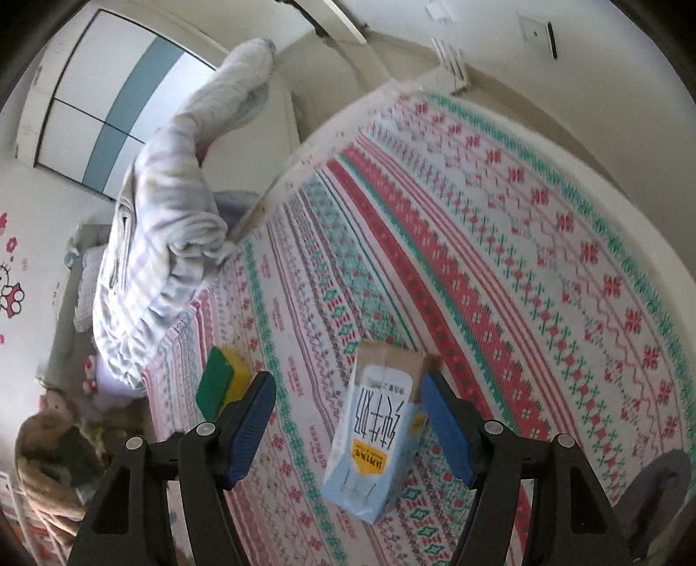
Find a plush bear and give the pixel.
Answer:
(44, 440)

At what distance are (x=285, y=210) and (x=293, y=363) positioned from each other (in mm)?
191

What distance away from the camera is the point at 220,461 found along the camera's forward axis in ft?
0.21

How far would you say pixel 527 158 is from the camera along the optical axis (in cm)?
16.0

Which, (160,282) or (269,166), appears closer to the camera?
(160,282)

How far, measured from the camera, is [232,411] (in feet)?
0.28

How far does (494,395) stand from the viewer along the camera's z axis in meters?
0.14

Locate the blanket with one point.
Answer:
(165, 227)

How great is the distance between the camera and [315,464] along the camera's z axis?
0.20 metres

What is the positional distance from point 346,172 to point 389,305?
0.542 feet

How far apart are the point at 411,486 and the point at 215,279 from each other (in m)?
0.37

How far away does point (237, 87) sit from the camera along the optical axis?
0.45 metres

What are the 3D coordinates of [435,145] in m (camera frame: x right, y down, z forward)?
(0.081, -0.153, 0.214)

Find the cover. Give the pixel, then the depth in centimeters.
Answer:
(522,261), 15.2 centimeters

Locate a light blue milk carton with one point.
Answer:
(374, 436)

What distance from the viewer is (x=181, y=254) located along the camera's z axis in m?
0.27

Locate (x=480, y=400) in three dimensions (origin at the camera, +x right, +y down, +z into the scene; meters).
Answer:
(0.082, 0.060, 0.148)

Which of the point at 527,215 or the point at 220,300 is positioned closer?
the point at 527,215

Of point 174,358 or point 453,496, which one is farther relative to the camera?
point 174,358

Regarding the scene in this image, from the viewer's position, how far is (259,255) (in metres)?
0.32

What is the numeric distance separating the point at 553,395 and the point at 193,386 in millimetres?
440

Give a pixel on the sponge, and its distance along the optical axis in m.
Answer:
(220, 383), 0.261 m
